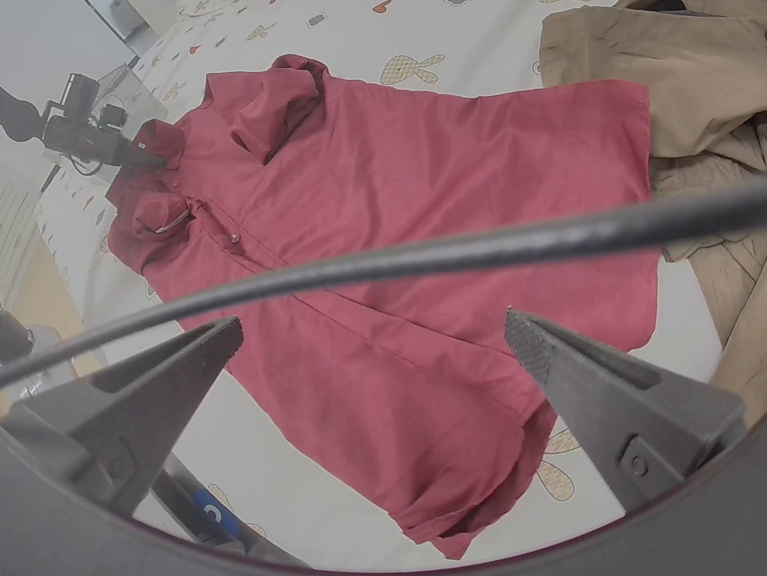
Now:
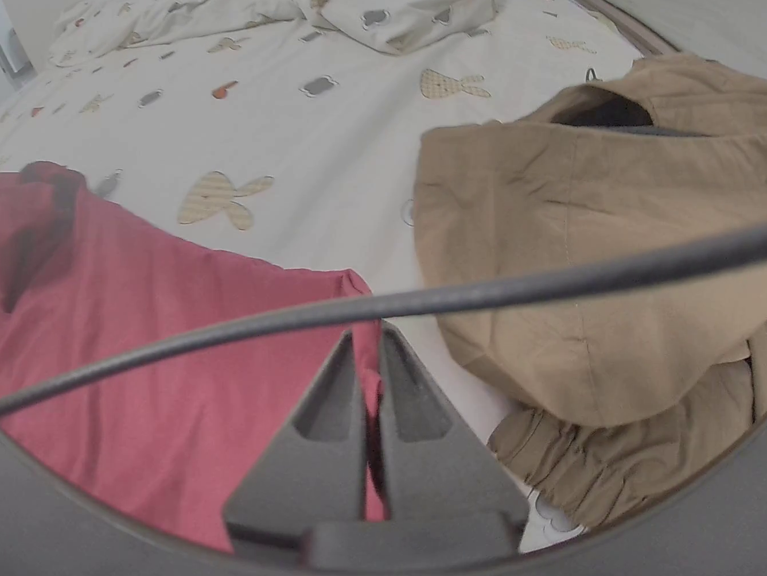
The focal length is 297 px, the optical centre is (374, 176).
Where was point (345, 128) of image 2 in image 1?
[486, 23]
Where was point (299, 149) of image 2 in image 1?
[457, 37]
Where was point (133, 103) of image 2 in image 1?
[302, 24]
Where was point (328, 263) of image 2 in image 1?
[491, 94]
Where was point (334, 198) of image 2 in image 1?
[488, 62]
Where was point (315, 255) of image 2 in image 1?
[482, 91]
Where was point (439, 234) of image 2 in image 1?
[557, 73]
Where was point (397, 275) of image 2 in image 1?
hidden
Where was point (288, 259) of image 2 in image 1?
[465, 94]
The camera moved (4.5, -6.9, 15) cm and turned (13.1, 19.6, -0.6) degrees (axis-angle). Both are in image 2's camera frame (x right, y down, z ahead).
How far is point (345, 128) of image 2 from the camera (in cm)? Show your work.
In image 1: (486, 23)
Lens distortion: too large to triangulate
Depth by eye ≈ 28.4 cm
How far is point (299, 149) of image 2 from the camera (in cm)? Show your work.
In image 1: (457, 37)
Lens distortion: too large to triangulate
Depth by eye ≈ 26.8 cm
